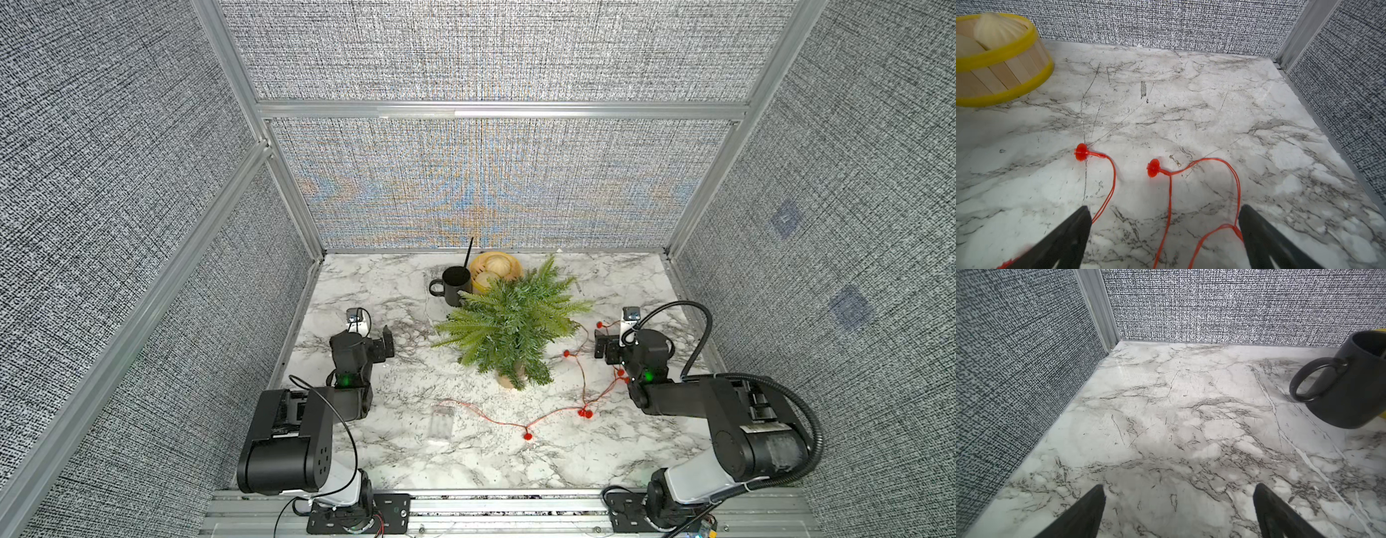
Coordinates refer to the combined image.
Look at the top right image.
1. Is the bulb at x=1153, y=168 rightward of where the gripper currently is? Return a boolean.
False
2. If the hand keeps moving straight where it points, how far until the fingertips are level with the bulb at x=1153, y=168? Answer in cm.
In the gripper's forward direction, the gap from the tips to the bulb at x=1153, y=168 measures 7 cm.
